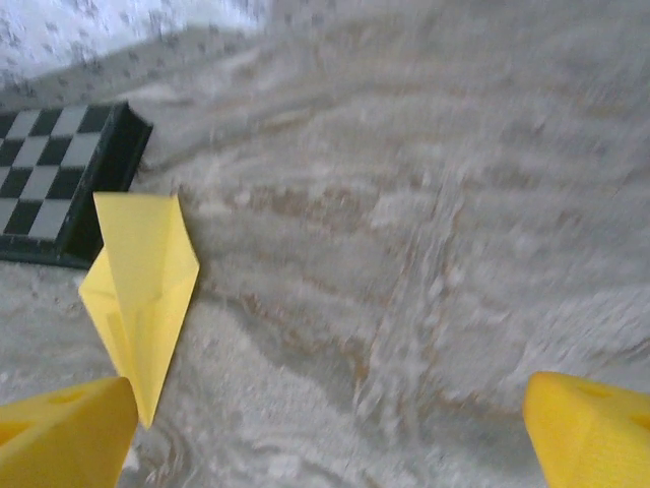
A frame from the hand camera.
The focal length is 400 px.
[request] Estimate the distance from the camera to the plane at (142,295). Use inches. No need to be exact. Leave out the unit.
[reply] 13
[request] Estimate the distance from the camera to the point at (360,97). Use inches. No need to be exact. Leave out the unit.
[reply] 15
[request] Estimate the distance from the camera to the point at (549,189). Use inches. No need to be exact. Leave out the unit.
[reply] 11
